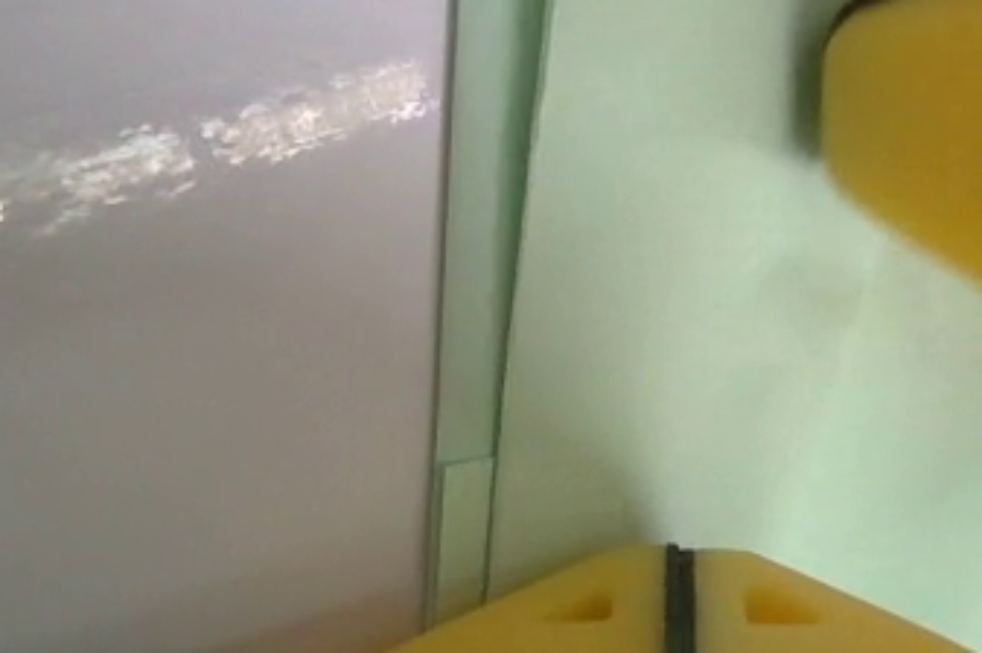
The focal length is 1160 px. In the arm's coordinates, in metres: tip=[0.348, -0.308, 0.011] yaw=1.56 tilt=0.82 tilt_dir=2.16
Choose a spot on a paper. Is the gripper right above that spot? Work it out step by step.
Paper: at (741, 368)
Where the gripper would land: (646, 592)
Offset right in the image ≈ 0.010 m
Offset up in the image ≈ 0.018 m
Image right, in the arm's axes = (cos(yaw), sin(yaw)) = (cos(1.56), sin(1.56)) = (0.011, 1.000)
Image up, in the arm's axes = (-sin(yaw), cos(yaw)) = (-1.000, 0.011)
Move = offset right * image right + offset up * image up = 0.010 * (0.011, 1.000) + 0.018 * (-1.000, 0.011) = (-0.018, 0.010) m
Target = tip + move = (0.348, -0.308) + (-0.018, 0.010) = (0.330, -0.298) m
Length of the move = sqrt((-0.018)^2 + 0.010^2) = 0.021 m
Lined up (within 0.02 m)? 0.021 >= 0.02, so no
